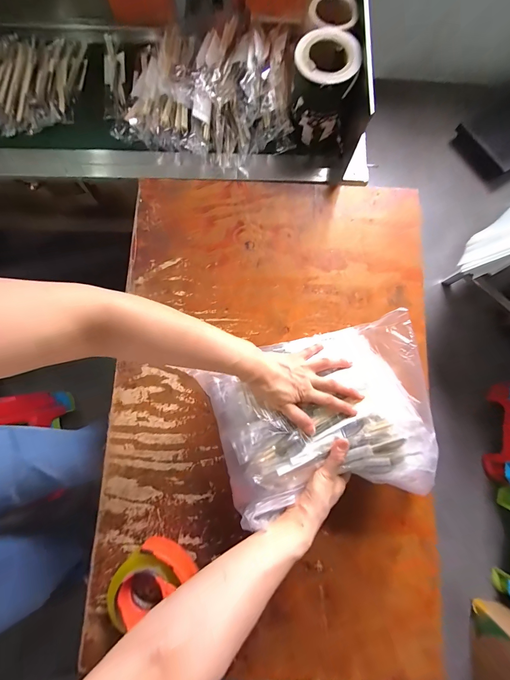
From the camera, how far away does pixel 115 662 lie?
0.247m

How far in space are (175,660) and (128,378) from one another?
0.409m

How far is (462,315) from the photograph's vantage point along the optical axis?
49.52 inches

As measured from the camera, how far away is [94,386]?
47.06 inches

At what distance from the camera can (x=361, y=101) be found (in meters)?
0.579

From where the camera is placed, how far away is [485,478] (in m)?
1.190

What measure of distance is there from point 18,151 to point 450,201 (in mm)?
1689

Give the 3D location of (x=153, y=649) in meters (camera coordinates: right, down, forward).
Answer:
(-0.090, 0.274, 0.259)

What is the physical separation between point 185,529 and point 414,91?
1.969 metres

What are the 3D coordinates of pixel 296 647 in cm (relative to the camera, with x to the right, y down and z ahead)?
(6.8, 51.0, 48.5)

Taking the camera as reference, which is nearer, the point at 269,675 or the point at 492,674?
the point at 269,675

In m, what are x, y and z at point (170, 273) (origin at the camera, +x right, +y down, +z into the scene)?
(-0.173, -0.138, 0.602)

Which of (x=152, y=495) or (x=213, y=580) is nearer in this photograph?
(x=213, y=580)

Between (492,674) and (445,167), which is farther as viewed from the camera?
(445,167)

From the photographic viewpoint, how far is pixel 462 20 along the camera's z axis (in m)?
1.217

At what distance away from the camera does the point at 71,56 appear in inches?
28.16

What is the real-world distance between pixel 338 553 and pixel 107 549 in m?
0.411

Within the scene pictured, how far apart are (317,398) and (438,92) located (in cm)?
175.0

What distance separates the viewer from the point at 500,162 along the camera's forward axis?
1.348 m

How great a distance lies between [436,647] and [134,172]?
1063mm

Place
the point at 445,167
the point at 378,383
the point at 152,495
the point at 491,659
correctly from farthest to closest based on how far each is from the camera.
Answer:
the point at 445,167
the point at 491,659
the point at 152,495
the point at 378,383

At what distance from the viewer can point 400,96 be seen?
55.50 inches

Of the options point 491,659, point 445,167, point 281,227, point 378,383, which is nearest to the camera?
point 378,383
